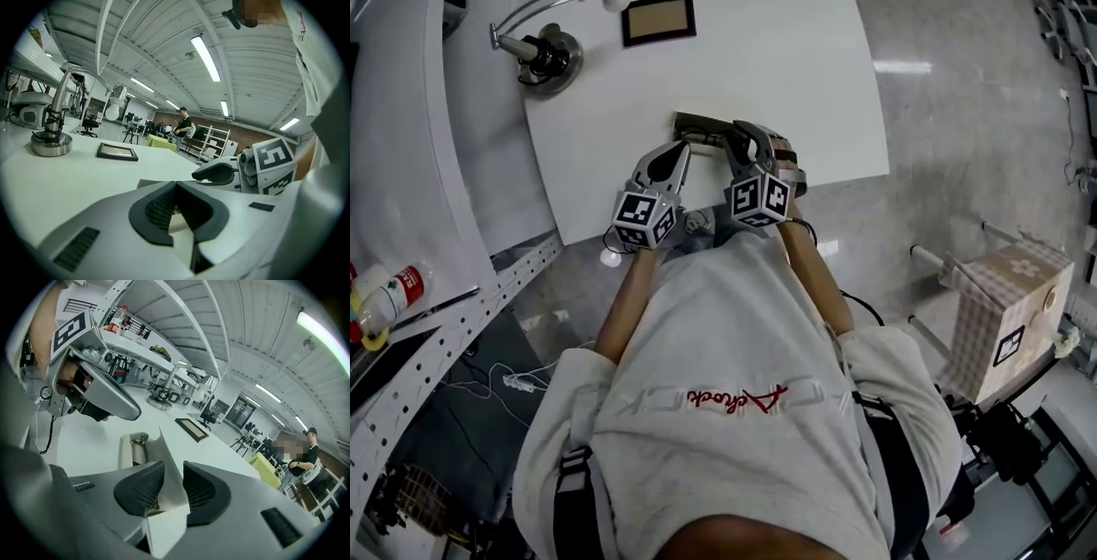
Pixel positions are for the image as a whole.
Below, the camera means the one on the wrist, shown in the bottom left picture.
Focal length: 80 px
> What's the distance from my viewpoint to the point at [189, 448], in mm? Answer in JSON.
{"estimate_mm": 253}
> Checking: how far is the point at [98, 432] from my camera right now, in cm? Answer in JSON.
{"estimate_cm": 14.6}
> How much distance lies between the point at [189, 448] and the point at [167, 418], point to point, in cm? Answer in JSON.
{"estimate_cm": 17.4}
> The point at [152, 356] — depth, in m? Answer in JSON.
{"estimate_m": 0.399}
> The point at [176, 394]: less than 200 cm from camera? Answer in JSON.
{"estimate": true}
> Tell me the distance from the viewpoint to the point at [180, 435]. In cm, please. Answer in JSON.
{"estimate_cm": 29.9}
